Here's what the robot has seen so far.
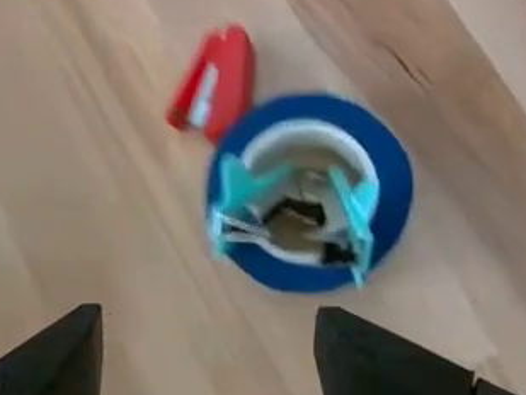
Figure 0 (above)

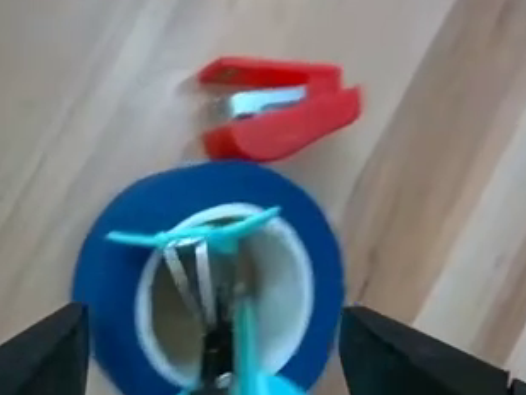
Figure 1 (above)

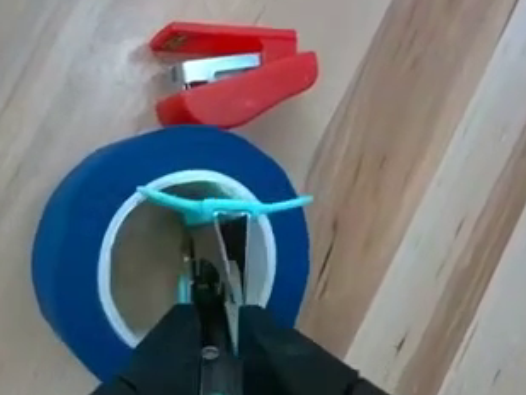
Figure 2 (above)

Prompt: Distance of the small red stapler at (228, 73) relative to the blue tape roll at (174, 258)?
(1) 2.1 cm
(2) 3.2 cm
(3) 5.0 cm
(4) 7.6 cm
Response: 3

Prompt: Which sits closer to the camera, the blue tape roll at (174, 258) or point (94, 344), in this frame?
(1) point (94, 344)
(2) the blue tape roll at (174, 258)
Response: 1

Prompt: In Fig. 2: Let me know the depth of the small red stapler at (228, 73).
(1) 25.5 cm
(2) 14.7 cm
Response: 2

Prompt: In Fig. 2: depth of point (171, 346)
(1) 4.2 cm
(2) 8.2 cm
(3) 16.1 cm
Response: 2

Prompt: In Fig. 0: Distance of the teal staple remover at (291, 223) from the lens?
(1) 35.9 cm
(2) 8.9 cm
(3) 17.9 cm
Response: 3

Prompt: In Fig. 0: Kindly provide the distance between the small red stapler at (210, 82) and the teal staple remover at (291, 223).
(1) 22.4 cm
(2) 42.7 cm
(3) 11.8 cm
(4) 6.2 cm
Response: 4

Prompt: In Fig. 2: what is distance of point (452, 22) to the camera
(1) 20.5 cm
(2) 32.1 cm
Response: 1

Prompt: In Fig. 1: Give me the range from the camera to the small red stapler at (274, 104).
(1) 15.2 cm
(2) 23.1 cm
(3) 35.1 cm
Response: 1

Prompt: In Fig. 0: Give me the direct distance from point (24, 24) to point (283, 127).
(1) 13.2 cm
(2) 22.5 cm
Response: 1

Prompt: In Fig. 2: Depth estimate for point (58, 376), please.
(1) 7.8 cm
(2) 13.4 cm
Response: 2

